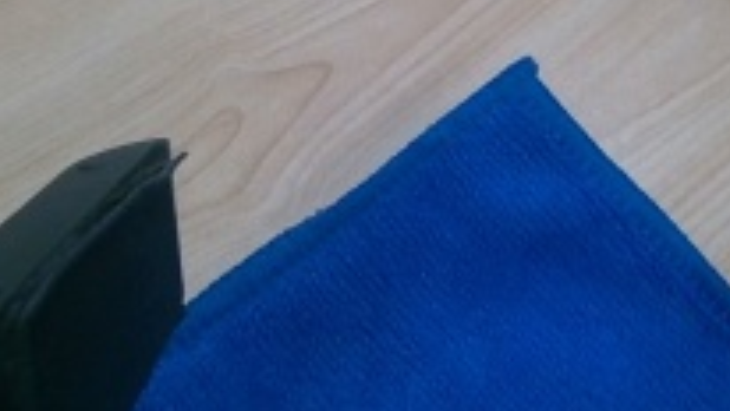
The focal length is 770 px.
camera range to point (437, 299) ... 6.5 inches
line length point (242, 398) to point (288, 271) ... 1.0 inches
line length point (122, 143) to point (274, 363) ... 2.4 inches
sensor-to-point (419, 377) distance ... 6.2 inches
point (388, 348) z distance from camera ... 6.3 inches
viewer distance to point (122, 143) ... 6.9 inches
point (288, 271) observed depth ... 6.4 inches
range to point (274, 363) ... 6.1 inches
